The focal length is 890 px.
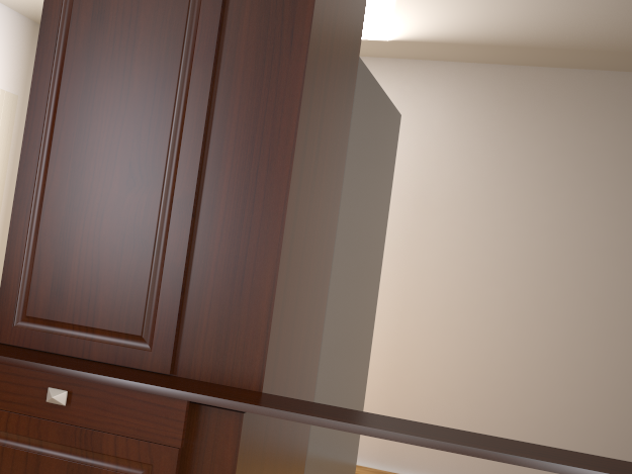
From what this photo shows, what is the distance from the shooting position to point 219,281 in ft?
7.02

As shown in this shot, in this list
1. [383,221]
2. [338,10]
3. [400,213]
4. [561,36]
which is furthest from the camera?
[400,213]

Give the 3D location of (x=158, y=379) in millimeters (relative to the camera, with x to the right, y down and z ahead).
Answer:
(-364, 329, 2049)

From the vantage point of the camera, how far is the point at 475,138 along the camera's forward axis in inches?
211

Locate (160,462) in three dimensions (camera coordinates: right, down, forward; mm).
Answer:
(-340, 492, 1943)

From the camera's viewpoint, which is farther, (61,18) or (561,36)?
(561,36)

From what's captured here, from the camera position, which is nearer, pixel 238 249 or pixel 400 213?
pixel 238 249

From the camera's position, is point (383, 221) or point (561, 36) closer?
point (383, 221)

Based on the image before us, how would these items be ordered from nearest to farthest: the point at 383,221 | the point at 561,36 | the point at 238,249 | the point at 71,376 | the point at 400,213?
the point at 71,376 → the point at 238,249 → the point at 383,221 → the point at 561,36 → the point at 400,213

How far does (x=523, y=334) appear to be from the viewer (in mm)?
5233

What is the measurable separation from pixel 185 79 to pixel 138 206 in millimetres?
336

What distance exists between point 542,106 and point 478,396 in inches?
67.5

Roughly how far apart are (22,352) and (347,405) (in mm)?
1355

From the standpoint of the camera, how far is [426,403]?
5.33 meters

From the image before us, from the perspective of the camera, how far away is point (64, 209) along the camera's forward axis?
87.5 inches

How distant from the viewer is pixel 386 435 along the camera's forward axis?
1829 millimetres

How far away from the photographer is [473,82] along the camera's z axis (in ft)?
17.7

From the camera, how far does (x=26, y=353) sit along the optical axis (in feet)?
7.06

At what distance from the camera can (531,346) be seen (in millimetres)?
5217

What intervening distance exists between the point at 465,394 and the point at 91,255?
3.50 m

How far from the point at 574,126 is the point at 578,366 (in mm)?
1353

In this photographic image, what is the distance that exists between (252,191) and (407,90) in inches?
138

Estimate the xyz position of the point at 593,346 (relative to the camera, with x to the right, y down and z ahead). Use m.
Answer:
(1.53, 0.60, 5.14)
